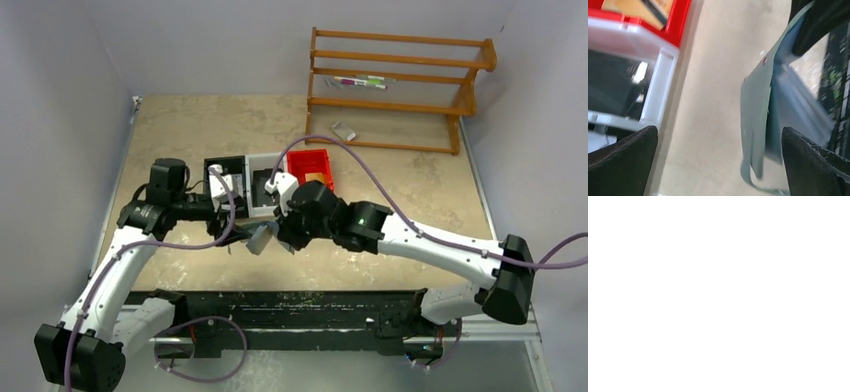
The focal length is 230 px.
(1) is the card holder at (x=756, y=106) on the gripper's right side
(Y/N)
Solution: Y
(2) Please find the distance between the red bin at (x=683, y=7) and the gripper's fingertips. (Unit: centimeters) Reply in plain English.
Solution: roughly 24.5 cm
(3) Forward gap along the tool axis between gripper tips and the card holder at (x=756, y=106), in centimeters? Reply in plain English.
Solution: 2.9 cm from the fingertips.
